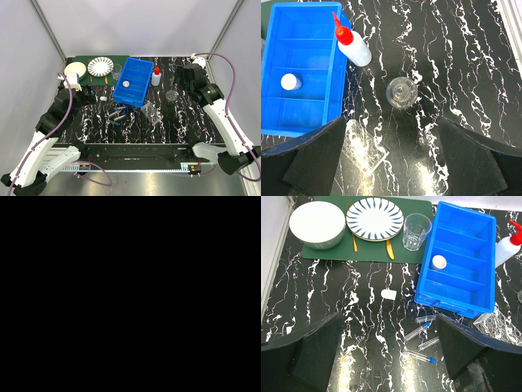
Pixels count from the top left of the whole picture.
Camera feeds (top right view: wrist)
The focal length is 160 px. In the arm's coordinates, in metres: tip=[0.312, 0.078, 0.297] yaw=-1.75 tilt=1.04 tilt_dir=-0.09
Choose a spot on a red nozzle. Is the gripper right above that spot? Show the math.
Red nozzle: at (345, 36)
Going straight down, the gripper lands at: (409, 124)
Offset right in the picture ≈ -0.120 m
Offset up in the picture ≈ 0.182 m
Picture right, in the arm's axes = (cos(yaw), sin(yaw)) = (cos(-1.75), sin(-1.75)) = (-0.178, -0.984)
Picture up, in the arm's axes = (-sin(yaw), cos(yaw)) = (0.984, -0.178)
Move = offset right · picture right + offset up · picture up = -0.120 · (-0.178, -0.984) + 0.182 · (0.984, -0.178) = (0.200, 0.086) m
New position = tip + move = (0.312, 0.078) + (0.200, 0.086) = (0.512, 0.164) m
Length of the move = √(0.200² + 0.086²) = 0.218 m
Lined up (within 0.02 m)? 0.218 ≥ 0.02, so no
